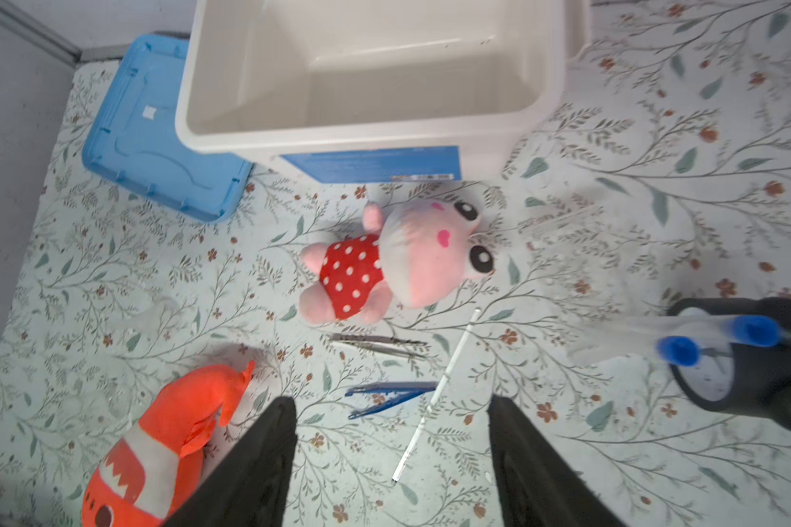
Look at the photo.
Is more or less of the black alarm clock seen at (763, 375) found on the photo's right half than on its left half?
More

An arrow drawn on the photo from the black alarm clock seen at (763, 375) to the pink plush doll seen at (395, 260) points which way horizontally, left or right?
Left

